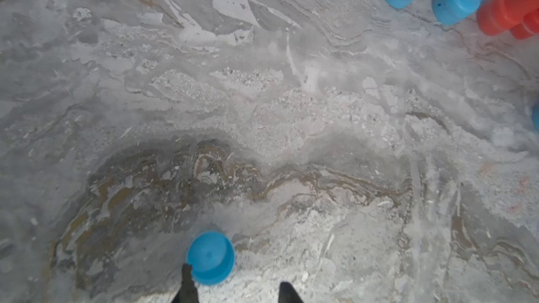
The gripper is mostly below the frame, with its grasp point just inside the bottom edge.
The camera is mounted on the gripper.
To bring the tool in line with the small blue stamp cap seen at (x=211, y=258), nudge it left.
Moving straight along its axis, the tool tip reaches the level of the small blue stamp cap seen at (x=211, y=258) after 31 millimetres.
